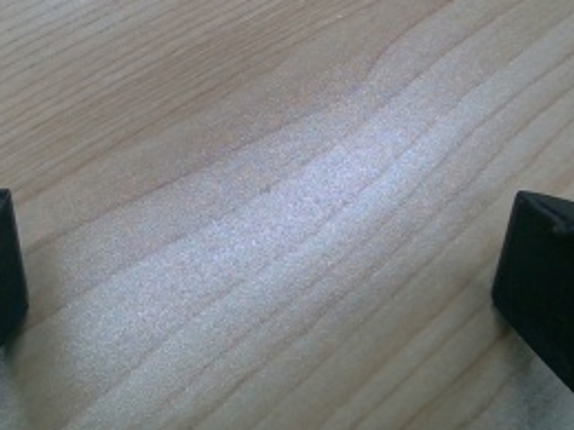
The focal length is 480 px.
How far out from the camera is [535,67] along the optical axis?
12.9 cm

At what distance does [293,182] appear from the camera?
10.8cm

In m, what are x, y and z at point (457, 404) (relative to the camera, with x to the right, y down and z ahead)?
(0.031, 0.035, 0.094)

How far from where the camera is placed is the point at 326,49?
12.4 centimetres

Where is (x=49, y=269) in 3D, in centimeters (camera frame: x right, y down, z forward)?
(-4.9, 1.1, 9.3)

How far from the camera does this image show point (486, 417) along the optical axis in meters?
0.094

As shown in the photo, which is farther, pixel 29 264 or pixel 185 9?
pixel 185 9

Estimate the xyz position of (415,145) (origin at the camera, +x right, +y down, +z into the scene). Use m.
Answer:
(0.029, -0.016, 0.115)

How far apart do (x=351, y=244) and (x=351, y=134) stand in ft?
0.090

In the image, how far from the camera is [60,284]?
0.092 m

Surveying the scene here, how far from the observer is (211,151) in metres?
0.108

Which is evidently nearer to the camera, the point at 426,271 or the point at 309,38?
the point at 426,271

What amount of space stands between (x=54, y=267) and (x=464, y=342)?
0.083 m

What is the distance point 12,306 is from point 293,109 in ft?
0.242

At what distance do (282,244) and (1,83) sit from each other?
78 millimetres

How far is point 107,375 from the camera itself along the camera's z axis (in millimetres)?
87

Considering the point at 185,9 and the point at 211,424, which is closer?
the point at 211,424

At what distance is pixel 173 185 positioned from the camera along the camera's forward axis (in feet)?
0.341

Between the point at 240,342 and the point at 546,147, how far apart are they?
0.276 feet

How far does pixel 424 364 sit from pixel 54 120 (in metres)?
0.096

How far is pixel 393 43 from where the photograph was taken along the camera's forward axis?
0.127 m
